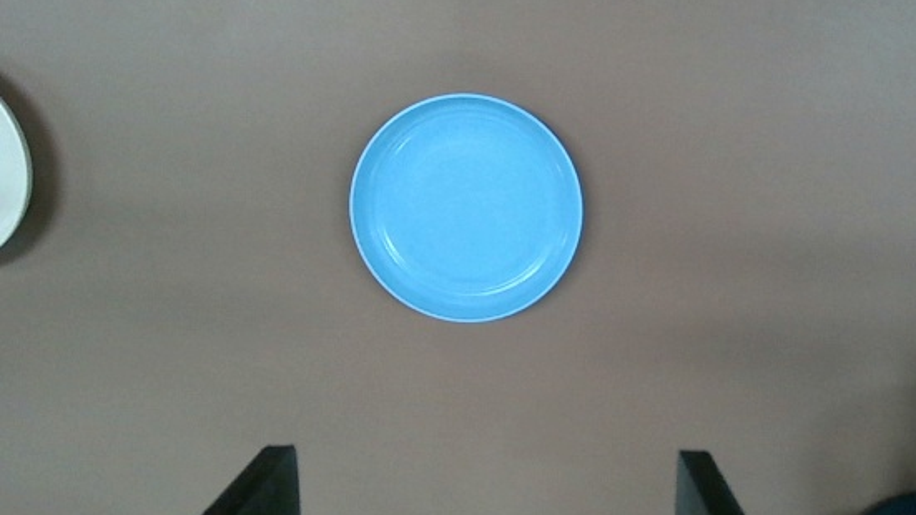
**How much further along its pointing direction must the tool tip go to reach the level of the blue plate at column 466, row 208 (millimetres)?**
407 mm

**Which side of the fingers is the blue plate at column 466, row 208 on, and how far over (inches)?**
1.8 in to the left

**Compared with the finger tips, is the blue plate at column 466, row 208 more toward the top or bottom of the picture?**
top

